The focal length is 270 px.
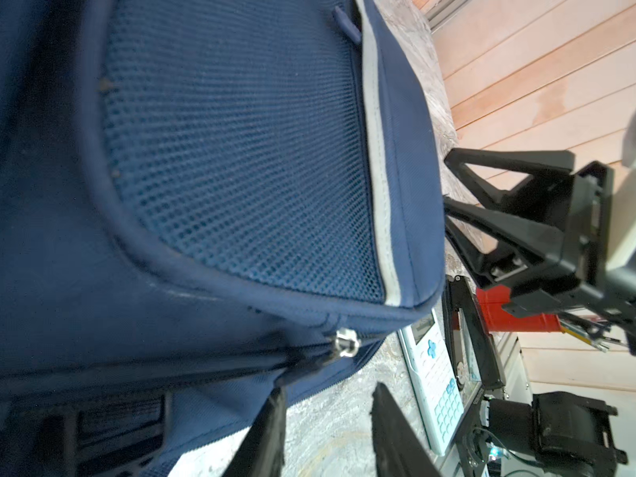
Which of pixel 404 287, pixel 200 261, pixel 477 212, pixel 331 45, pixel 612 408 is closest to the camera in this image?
pixel 200 261

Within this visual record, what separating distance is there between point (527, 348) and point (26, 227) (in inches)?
33.60

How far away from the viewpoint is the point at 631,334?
0.18 metres

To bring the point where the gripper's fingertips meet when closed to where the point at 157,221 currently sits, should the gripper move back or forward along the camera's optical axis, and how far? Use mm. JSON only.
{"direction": "back", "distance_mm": 40}

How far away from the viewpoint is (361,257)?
88mm

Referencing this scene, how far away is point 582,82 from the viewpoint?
0.52 m

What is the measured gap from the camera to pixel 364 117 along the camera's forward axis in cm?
11.1

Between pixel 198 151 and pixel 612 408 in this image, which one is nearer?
pixel 198 151

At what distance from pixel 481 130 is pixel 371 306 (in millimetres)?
739

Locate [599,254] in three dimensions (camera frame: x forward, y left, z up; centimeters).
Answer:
(15.3, -17.0, -0.9)

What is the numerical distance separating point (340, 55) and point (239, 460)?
13.7 centimetres

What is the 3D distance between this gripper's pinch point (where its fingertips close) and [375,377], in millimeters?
203

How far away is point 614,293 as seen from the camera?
6.36 inches

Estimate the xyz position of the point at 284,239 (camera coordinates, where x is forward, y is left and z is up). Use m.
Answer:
(0.070, 0.009, 0.000)

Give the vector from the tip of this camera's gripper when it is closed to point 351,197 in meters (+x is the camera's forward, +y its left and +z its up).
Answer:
(0.000, -0.009, 0.066)

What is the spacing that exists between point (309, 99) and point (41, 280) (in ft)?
0.29

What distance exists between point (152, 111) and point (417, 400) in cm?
35.1

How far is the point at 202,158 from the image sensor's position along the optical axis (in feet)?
0.20

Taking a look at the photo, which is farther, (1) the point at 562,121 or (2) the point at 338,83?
(1) the point at 562,121

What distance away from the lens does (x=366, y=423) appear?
249 millimetres

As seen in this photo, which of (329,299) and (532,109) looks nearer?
(329,299)

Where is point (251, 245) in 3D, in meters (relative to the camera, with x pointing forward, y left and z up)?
(0.063, 0.015, -0.002)

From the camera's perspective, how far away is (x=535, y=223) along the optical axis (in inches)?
6.40

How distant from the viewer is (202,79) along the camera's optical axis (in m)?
0.07

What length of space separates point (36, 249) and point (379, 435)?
0.10 meters

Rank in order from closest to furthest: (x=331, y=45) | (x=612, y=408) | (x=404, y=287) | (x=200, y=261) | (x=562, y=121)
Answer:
(x=200, y=261)
(x=404, y=287)
(x=331, y=45)
(x=612, y=408)
(x=562, y=121)

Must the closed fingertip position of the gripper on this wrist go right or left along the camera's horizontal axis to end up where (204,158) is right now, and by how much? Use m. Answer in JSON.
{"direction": "left", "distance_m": 0.029}
